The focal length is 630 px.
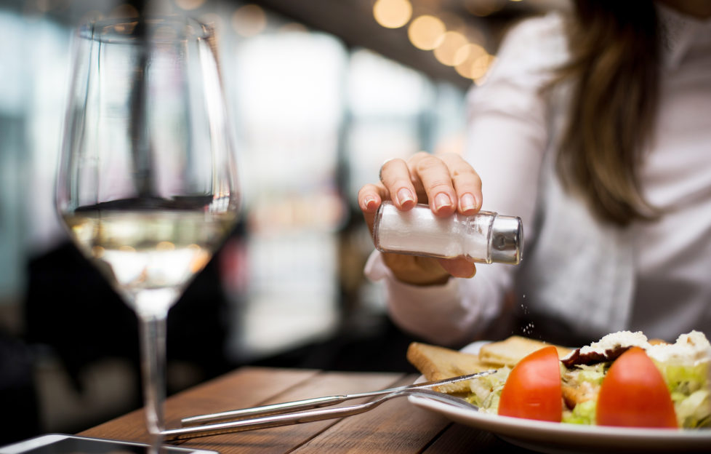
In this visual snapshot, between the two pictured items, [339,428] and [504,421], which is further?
[339,428]

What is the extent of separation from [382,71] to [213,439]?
18.8ft

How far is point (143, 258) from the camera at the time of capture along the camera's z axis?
13.8 inches

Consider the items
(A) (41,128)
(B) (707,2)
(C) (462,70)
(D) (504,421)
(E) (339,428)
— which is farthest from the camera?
(C) (462,70)

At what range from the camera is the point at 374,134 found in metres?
5.84

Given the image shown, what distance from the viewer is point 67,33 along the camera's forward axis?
99.7 inches

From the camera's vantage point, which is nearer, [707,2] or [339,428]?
[339,428]

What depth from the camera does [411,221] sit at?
52cm

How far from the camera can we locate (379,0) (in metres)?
4.54

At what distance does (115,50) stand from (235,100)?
143 inches

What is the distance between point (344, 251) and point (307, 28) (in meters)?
1.83

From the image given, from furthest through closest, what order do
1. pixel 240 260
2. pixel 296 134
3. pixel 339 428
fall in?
pixel 296 134, pixel 240 260, pixel 339 428

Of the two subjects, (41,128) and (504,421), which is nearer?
(504,421)

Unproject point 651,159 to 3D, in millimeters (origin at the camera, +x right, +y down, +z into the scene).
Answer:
(566, -129, 1200)

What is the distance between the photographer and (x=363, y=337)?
13.5 feet

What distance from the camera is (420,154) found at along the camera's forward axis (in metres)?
0.67

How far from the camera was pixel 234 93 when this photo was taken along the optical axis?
151 inches

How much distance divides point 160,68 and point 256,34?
12.9 feet

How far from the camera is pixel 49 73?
2465mm

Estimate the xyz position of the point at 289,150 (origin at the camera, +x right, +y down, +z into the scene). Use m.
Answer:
(-0.47, -0.54, 4.48)

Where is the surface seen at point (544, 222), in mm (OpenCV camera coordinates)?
(376, -9, 1245)

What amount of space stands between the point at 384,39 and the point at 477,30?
0.84 meters

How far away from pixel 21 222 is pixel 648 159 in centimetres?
222
